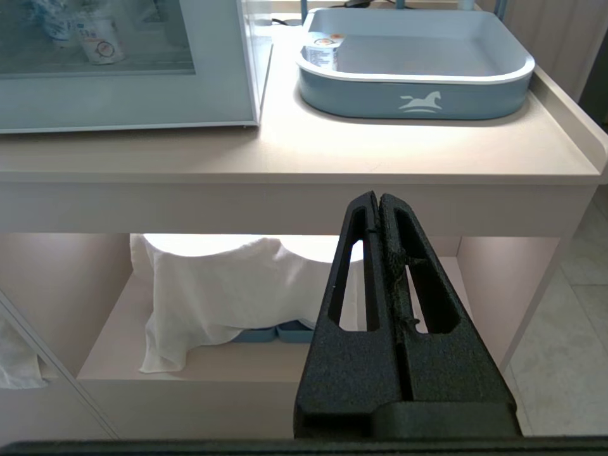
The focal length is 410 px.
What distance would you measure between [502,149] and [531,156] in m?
0.034

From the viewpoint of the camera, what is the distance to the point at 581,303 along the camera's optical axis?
4.436 ft

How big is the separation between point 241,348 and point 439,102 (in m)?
0.609

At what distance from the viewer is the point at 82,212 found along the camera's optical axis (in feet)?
1.755

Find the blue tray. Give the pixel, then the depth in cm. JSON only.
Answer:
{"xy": [418, 101], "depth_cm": 53.5}

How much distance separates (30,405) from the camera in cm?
92.1

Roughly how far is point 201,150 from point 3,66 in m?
0.228

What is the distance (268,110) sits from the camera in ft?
1.905

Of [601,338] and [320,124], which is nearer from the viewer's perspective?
[320,124]

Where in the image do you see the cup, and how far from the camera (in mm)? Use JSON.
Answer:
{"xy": [323, 50], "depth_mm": 594}

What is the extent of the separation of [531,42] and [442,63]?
45.8 centimetres

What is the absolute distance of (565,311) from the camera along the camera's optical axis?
133.4cm

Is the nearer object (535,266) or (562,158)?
(562,158)

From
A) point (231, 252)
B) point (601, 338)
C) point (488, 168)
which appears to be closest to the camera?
point (488, 168)

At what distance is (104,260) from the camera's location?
933 millimetres

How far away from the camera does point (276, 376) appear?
82.3 centimetres

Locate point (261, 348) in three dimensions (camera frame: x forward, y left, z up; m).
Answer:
(0.863, 0.086, -0.246)

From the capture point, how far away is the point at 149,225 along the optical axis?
54.3 cm

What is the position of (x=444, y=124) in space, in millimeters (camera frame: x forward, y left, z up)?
(540, -188, 138)
